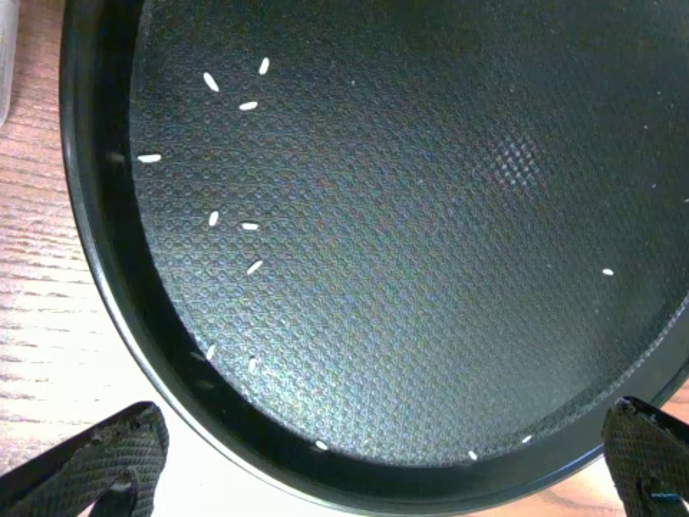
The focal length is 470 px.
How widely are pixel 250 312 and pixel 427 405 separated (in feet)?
0.341

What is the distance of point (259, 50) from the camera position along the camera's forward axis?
0.563ft

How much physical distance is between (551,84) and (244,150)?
0.468ft

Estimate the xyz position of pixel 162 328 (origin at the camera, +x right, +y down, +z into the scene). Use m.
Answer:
(-0.068, 0.026, 0.183)

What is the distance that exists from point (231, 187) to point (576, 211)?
170mm

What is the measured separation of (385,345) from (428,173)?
0.269 feet

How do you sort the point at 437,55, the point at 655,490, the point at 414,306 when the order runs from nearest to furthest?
1. the point at 655,490
2. the point at 437,55
3. the point at 414,306

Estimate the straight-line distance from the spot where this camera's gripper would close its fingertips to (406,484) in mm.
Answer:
167

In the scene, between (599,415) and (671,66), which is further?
(599,415)

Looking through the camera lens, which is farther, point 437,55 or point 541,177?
point 541,177

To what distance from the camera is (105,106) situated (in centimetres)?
15.7

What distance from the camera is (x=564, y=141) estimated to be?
219 mm

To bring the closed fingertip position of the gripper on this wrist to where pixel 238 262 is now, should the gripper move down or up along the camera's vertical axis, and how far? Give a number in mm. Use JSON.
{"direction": "up", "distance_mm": 32}

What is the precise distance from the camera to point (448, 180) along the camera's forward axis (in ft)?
0.678

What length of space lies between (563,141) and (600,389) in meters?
0.155

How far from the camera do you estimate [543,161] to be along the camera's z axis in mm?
218

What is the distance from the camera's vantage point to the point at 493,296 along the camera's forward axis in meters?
0.230

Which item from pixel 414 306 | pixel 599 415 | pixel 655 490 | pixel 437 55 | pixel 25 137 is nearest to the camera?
pixel 655 490

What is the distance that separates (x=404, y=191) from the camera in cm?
20.2

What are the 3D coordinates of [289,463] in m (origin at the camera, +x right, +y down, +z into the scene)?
(-0.025, 0.092, 0.213)

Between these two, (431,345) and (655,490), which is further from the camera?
(431,345)

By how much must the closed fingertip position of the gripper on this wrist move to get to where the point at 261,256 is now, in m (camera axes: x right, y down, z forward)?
(-0.041, -0.035, 0.097)

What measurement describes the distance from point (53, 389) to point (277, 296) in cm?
9.1

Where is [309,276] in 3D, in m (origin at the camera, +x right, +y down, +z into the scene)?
(-0.014, 0.008, 0.200)

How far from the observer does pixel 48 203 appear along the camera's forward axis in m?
0.171

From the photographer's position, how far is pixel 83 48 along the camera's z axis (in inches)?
5.69

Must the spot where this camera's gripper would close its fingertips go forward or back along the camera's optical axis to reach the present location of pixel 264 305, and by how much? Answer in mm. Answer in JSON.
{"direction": "forward", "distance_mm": 103}
